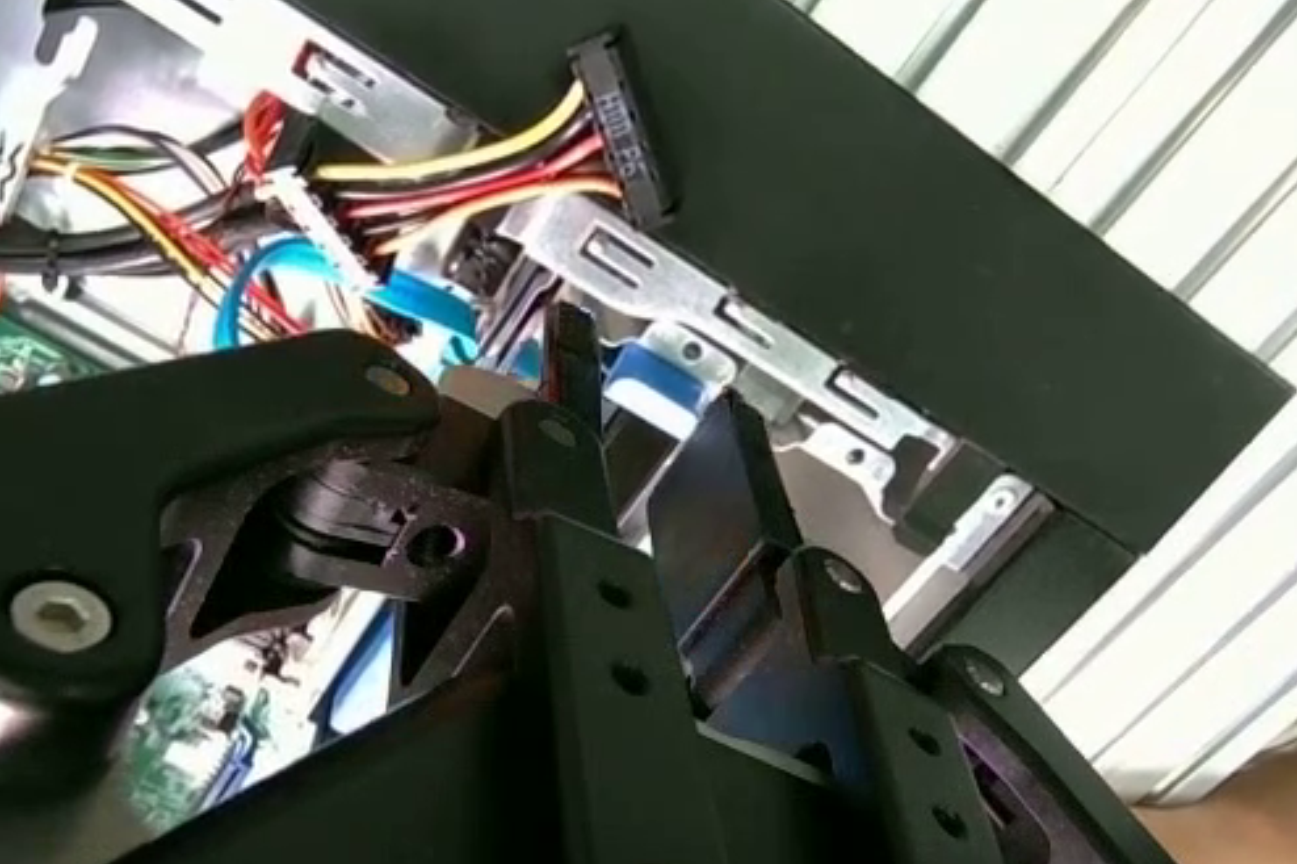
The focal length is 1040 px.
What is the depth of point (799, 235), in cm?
15.0
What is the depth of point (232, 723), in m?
0.385
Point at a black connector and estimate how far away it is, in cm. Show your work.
Position in the image: (599, 64)
Edge pixels: (593, 36), (650, 230)
Span in the image = sqrt((650 - 593)**2 + (230 - 36)**2) = 202 px
Physical span ~ 2.4 cm
Distance from the camera = focal length * physical span / span in the image = 1040 * 2.4 / 202 = 12.4 cm
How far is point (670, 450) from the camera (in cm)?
18.7
